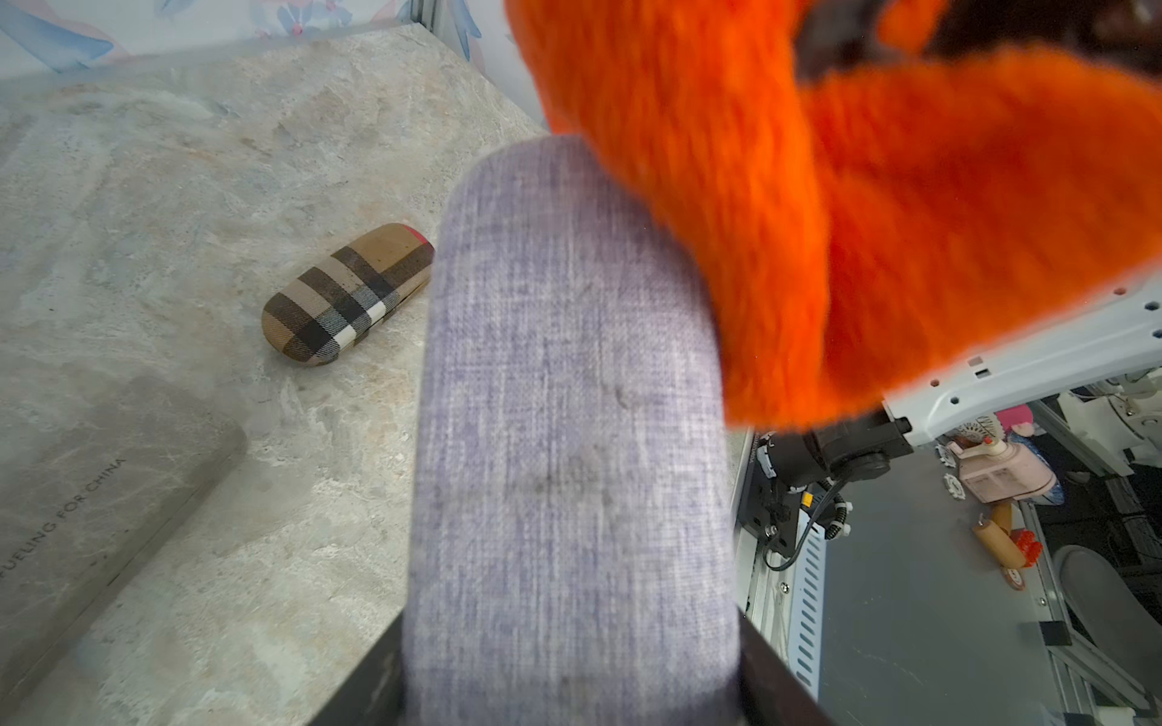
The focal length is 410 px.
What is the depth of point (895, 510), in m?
0.561
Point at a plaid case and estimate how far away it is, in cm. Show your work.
Position in the image: (324, 311)
Edge pixels: (275, 347), (425, 239)
Apparent size = √((425 − 275)² + (347 − 239)²) = 185 px
Real size ≈ 15.2 cm
Distance = focal length × real size ÷ apparent size = 410 × 15.2 ÷ 185 = 33.7 cm
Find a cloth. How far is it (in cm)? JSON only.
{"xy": [571, 608], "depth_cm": 6.3}
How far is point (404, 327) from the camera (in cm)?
37.5
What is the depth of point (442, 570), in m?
0.068
